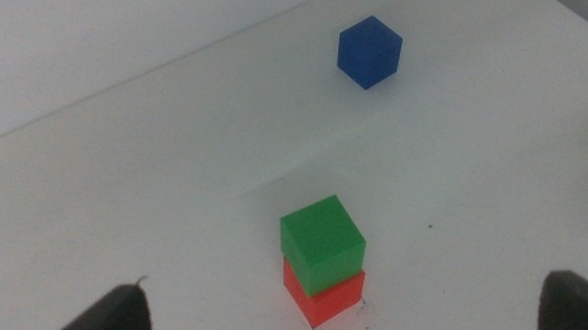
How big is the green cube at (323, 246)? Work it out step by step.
Actual size ≈ 6.5 cm
Edges: (304, 208), (341, 281)
Size in the image = √((341 - 304)² + (281 - 208)²) = 82 px
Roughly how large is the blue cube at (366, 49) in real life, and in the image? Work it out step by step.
Actual size ≈ 7.5 cm
Edges: (344, 31), (394, 72)
Size in the image = √((394 - 344)² + (72 - 31)²) = 65 px
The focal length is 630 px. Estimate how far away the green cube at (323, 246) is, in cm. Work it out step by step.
Depth = focal length · actual size / size in the image = 630 · 6.5 / 82 = 49.9 cm
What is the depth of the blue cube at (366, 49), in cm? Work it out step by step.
Depth = focal length · actual size / size in the image = 630 · 7.5 / 65 = 72.7 cm
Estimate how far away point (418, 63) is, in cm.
75.8
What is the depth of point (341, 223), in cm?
49.4
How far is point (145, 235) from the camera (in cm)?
61.0
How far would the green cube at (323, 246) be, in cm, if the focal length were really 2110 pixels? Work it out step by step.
Depth = focal length · actual size / size in the image = 2110 · 6.5 / 82 = 167.3 cm
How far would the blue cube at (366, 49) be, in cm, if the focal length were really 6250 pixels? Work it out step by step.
Depth = focal length · actual size / size in the image = 6250 · 7.5 / 65 = 721.2 cm
